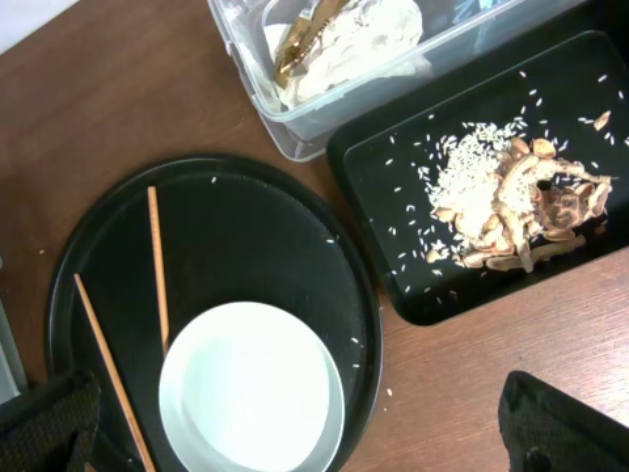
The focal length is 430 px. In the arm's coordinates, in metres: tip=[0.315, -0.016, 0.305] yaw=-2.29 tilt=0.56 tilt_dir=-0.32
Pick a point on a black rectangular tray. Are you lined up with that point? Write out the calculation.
Black rectangular tray: at (602, 39)
Where the gripper would land: (376, 300)
Offset right in the picture ≈ 0.196 m
Offset up in the picture ≈ 0.227 m
Picture right, in the arm's axes = (cos(yaw), sin(yaw)) = (cos(-2.29), sin(-2.29)) = (-0.659, -0.752)
Picture up, in the arm's axes = (-sin(yaw), cos(yaw)) = (0.752, -0.659)
Move = offset right · picture right + offset up · picture up = 0.196 · (-0.659, -0.752) + 0.227 · (0.752, -0.659) = (0.042, -0.297) m
New position = tip + move = (0.315, -0.016) + (0.042, -0.297) = (0.357, -0.313) m
Length of the move = √(0.042² + (-0.297)²) = 0.300 m
Lined up (within 0.02 m)? 0.300 ≥ 0.02, so no
